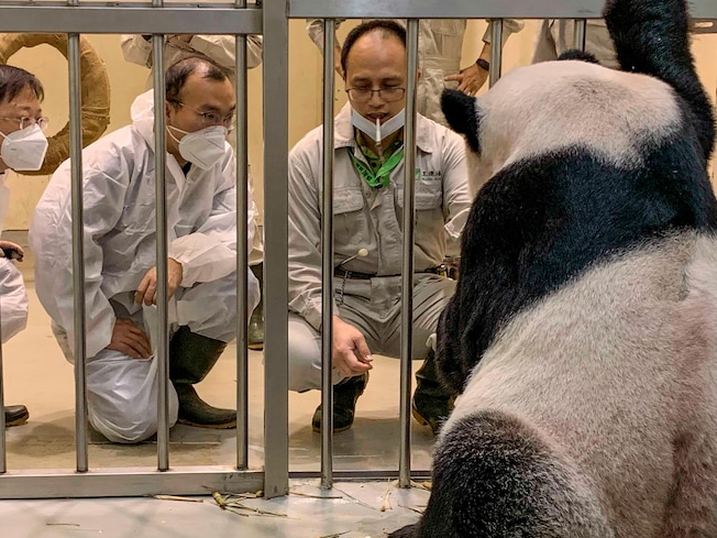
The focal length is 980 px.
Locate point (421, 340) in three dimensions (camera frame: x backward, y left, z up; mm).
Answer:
(-3135, -201, -227)

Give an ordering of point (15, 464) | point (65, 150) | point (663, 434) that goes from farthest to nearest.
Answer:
point (65, 150) > point (15, 464) > point (663, 434)

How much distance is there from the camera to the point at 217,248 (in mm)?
3181

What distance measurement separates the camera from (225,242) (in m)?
3.21

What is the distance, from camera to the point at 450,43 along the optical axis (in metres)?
2.97

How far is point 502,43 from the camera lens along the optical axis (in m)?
2.38

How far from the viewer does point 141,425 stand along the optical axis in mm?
3046

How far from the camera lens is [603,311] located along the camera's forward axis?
1.70 metres

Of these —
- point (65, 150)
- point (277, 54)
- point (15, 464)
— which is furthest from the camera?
point (65, 150)

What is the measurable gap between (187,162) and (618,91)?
1768 mm

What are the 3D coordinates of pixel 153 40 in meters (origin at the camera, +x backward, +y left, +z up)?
(-2.33, 0.49, 0.54)

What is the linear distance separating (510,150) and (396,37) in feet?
3.49

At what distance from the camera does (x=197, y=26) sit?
7.61ft

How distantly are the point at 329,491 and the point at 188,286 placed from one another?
0.97 meters

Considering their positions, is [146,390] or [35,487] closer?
[35,487]

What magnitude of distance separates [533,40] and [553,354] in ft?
4.44

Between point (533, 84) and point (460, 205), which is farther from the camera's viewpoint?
point (460, 205)

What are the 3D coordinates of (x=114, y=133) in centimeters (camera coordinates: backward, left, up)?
(-315, 78, 44)

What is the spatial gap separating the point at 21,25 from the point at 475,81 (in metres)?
1.30

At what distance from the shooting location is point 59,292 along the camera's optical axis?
3.02m

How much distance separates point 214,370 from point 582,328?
2587mm

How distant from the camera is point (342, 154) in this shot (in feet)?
9.97
